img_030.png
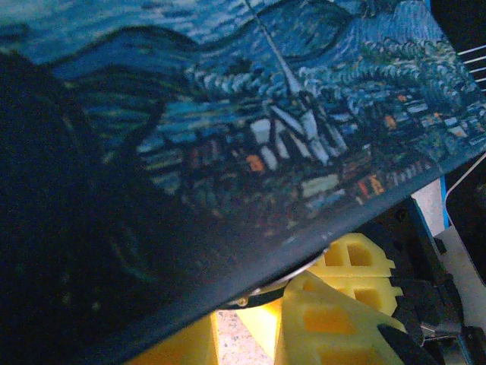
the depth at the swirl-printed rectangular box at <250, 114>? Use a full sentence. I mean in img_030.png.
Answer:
The z-distance from the camera to the swirl-printed rectangular box at <250, 114> is 6.0 cm.
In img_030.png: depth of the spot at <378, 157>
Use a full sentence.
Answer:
The spot at <378, 157> has a depth from the camera of 6.6 cm.
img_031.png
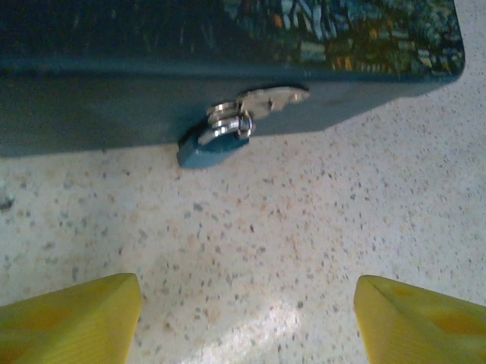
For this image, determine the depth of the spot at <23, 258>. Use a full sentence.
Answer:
Relative to the camera, the spot at <23, 258> sits at a depth of 10.4 cm.
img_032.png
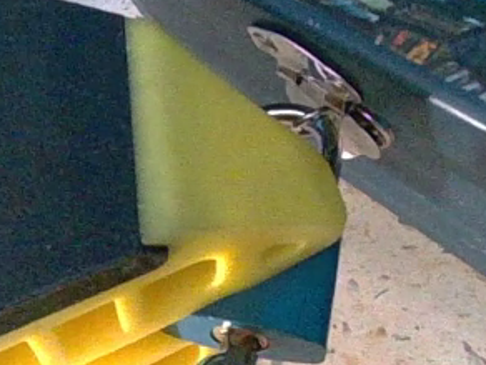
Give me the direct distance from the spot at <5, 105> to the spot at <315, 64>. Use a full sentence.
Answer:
In the real scene, the spot at <5, 105> and the spot at <315, 64> are separated by 5.0 cm, point to point.
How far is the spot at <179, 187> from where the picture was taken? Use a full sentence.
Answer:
The camera sees the spot at <179, 187> at a depth of 7.2 cm.
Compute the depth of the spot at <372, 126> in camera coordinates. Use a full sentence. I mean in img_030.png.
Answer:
Relative to the camera, the spot at <372, 126> sits at a depth of 6.8 cm.
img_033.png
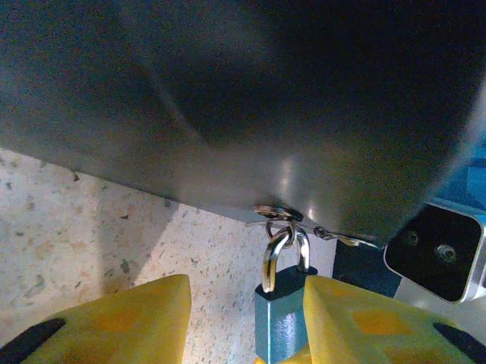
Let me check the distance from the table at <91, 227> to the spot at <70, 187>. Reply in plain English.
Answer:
Straight-line distance, the table at <91, 227> to the spot at <70, 187>: 1.4 cm.
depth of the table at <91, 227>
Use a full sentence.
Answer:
The table at <91, 227> sits 8.1 cm from the camera.
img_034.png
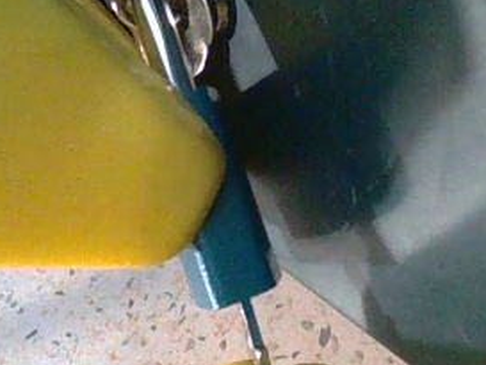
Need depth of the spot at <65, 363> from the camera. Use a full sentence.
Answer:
The spot at <65, 363> is at a depth of 20.2 cm.
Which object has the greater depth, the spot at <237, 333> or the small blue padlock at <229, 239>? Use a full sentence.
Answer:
Of the spot at <237, 333> and the small blue padlock at <229, 239>, the camera is farther from the spot at <237, 333>.
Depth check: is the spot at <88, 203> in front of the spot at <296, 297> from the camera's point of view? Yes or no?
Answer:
Yes
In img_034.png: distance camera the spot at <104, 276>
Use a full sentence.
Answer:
Measured from the camera, the spot at <104, 276> is 21.6 cm away.
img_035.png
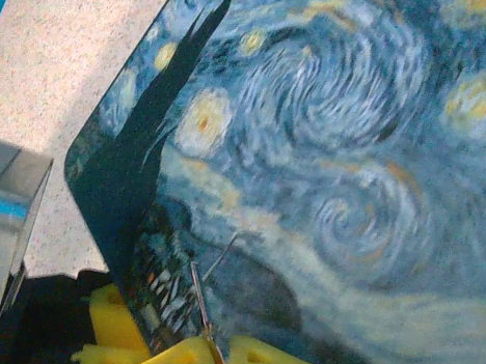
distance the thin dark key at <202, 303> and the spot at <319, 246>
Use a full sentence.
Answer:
The estimated distance from the spot at <319, 246> to the thin dark key at <202, 303> is 3.7 cm.
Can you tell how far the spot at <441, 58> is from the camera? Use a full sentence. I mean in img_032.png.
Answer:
The spot at <441, 58> appears at a camera distance of 8.8 cm.
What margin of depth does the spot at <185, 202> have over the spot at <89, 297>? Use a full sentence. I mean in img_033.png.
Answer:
The depth offset of the spot at <185, 202> relative to the spot at <89, 297> is 3.1 cm.
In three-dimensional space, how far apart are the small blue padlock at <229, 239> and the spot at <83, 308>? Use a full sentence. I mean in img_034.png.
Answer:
The 3D distance between the small blue padlock at <229, 239> and the spot at <83, 308> comes to 14.1 cm.
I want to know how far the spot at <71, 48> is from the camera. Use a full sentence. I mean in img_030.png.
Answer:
Relative to the camera, the spot at <71, 48> sits at a depth of 5.0 cm.
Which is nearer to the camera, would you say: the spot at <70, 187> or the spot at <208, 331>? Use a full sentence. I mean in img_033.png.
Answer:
Of the spot at <70, 187> and the spot at <208, 331>, the shallower in depth is the spot at <70, 187>.
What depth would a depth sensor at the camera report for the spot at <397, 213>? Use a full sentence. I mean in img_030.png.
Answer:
From the lens, the spot at <397, 213> is about 14.7 cm away.
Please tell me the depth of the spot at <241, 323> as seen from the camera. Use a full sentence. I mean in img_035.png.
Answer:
Seen from the camera, the spot at <241, 323> lies at a depth of 10.0 cm.
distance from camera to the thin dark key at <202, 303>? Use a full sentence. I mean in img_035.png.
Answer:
The depth of the thin dark key at <202, 303> is 11.0 cm.
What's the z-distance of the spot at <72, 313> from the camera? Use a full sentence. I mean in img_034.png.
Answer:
From the lens, the spot at <72, 313> is about 21.3 cm away.
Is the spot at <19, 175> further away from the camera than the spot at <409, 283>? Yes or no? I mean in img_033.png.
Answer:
No
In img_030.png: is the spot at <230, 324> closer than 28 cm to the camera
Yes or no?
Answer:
Yes
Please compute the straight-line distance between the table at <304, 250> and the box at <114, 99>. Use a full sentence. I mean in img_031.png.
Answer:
The distance from the table at <304, 250> to the box at <114, 99> is 12.4 cm.
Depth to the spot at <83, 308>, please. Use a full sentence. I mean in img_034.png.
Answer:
In camera coordinates, the spot at <83, 308> has a depth of 21.3 cm.
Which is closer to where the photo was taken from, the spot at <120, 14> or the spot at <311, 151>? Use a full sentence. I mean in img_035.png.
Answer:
Between the spot at <120, 14> and the spot at <311, 151>, the one more in the foreground is the spot at <311, 151>.
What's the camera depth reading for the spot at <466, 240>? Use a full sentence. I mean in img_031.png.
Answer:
The spot at <466, 240> sits 22.7 cm from the camera.
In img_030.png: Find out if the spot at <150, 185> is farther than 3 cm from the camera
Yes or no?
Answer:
Yes
